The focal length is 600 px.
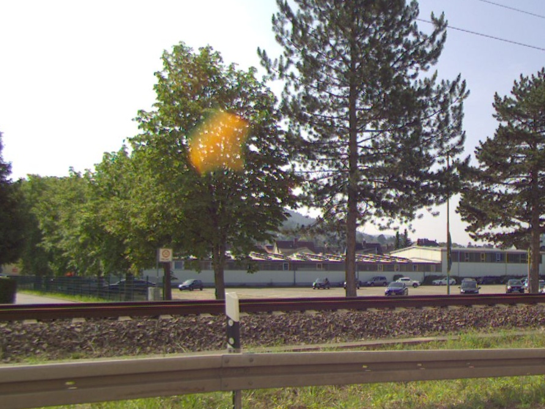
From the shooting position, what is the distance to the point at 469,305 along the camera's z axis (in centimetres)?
1197

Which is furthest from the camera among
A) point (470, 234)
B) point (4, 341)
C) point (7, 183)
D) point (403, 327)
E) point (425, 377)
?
point (470, 234)

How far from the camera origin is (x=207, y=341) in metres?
8.85

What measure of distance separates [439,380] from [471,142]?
28552 millimetres

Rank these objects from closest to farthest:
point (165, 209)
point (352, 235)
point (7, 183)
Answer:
point (165, 209)
point (352, 235)
point (7, 183)

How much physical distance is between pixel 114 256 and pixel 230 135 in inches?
726

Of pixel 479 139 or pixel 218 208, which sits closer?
pixel 218 208

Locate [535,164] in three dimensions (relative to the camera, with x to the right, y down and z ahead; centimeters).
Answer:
(1387, -210, 3044)

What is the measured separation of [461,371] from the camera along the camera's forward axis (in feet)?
20.3

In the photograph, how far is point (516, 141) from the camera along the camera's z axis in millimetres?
33309

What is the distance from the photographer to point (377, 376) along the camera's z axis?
580cm

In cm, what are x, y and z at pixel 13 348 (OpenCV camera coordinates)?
(-325, 177, 811)

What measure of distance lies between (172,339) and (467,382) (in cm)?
417

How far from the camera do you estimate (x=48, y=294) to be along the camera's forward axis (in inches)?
2035

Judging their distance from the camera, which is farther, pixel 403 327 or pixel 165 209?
pixel 165 209

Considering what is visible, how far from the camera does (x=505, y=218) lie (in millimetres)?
30578

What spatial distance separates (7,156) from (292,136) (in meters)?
12.8

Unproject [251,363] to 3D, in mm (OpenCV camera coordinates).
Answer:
(-177, 1350, 5325)

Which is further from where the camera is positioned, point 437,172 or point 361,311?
point 437,172

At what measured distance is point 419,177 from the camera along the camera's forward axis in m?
28.0

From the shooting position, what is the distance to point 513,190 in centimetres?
3067

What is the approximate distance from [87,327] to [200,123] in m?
23.3

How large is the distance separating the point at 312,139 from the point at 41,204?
36.5 meters
